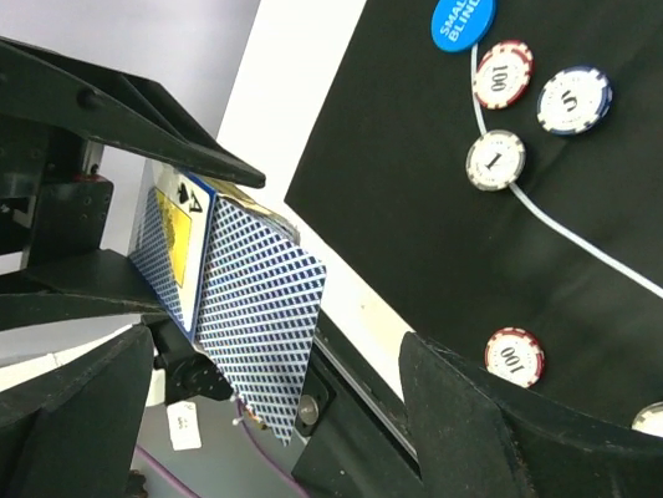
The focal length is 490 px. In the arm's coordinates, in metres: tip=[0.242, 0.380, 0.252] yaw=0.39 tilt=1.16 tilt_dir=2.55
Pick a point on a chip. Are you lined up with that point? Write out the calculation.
Chip: at (514, 352)
Where the gripper would land if lowered vertically: (285, 338)
Error right in the image ≈ -0.044 m, ignoring height (the point only appears right of the landing spot because of the viewpoint)
Error up in the image ≈ -0.033 m
Image right, in the arm's axes = (cos(yaw), sin(yaw)) = (cos(0.39), sin(0.39)) = (0.925, 0.380)
Image up, in the arm's axes = (-sin(yaw), cos(yaw)) = (-0.380, 0.925)
Move = error right · image right + error up · image up = -0.044 · (0.925, 0.380) + (-0.033) · (-0.380, 0.925) = (-0.028, -0.047) m
Goal = tip + move = (0.242, 0.380) + (-0.028, -0.047) = (0.214, 0.333) m
Length of the move = √((-0.028)² + (-0.047)²) = 0.055 m
Lined up (within 0.02 m)? 0.055 ≥ 0.02, so no
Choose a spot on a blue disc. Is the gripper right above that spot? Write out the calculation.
Blue disc: at (464, 14)
Where the gripper would land if lowered vertically: (285, 338)
Error right in the image ≈ -0.078 m, ignoring height (the point only appears right of the landing spot because of the viewpoint)
Error up in the image ≈ 0.213 m
Image right, in the arm's axes = (cos(yaw), sin(yaw)) = (cos(0.39), sin(0.39)) = (0.925, 0.380)
Image up, in the arm's axes = (-sin(yaw), cos(yaw)) = (-0.380, 0.925)
Move = error right · image right + error up · image up = -0.078 · (0.925, 0.380) + 0.213 · (-0.380, 0.925) = (-0.153, 0.167) m
Goal = tip + move = (0.242, 0.380) + (-0.153, 0.167) = (0.089, 0.547) m
Length of the move = √((-0.153)² + 0.167²) = 0.226 m
Lined up (within 0.02 m)? 0.226 ≥ 0.02, so no
